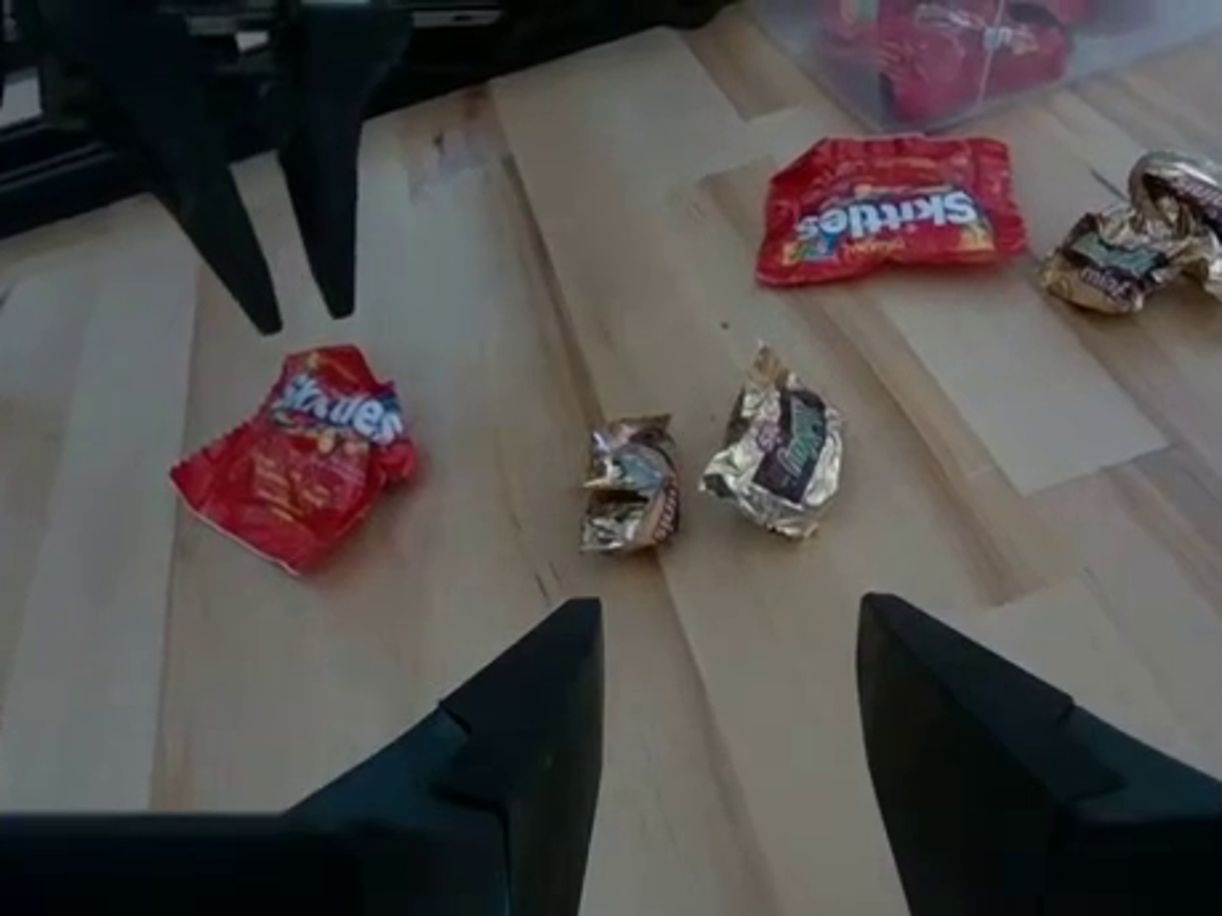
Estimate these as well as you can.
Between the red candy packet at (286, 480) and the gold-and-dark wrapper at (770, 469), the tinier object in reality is the gold-and-dark wrapper.
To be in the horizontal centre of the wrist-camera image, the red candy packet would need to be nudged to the right.
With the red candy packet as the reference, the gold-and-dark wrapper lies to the right in the picture.
